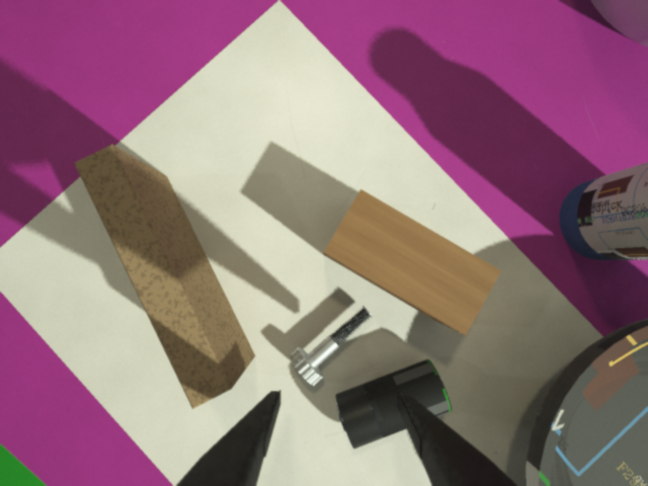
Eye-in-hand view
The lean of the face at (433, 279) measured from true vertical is 90°.
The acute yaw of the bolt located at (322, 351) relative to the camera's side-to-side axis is 41°.
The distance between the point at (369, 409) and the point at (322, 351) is 3.4 cm.
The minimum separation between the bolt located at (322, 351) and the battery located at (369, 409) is 1.0 cm.
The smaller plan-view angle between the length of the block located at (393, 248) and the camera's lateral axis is 30°.
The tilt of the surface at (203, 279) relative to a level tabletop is 90°.
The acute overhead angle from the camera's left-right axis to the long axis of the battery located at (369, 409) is 20°.
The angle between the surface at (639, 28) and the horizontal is 71°.
